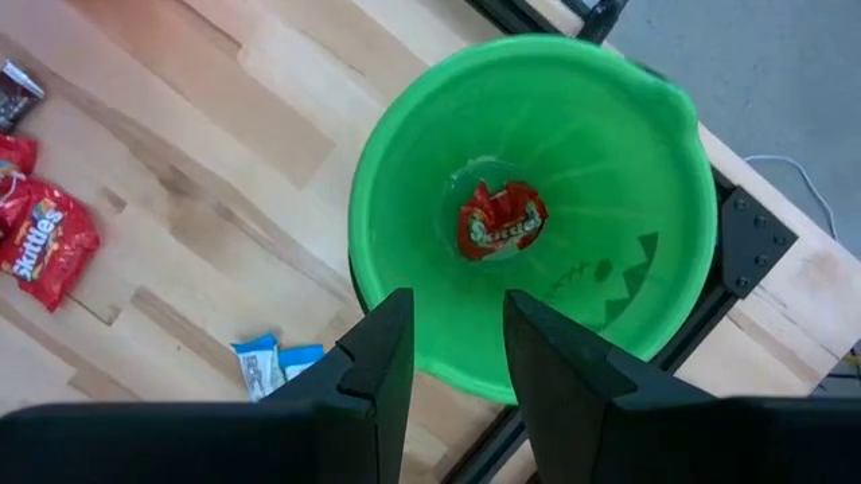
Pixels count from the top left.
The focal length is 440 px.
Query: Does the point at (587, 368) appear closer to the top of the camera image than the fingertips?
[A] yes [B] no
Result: B
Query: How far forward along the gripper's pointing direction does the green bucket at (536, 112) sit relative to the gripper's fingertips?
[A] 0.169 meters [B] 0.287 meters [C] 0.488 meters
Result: A
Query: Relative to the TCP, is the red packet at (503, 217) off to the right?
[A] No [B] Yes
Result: B
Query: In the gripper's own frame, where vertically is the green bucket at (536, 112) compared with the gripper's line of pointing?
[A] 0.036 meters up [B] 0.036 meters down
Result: A
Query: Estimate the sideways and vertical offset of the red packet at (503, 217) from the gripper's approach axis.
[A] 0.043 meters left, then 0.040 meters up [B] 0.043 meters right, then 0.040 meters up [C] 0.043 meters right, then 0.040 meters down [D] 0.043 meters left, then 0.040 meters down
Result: C
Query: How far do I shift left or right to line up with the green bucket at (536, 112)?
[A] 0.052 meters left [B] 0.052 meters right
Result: B
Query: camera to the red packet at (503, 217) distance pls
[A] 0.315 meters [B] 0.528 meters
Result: A
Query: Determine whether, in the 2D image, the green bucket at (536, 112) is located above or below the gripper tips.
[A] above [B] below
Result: A
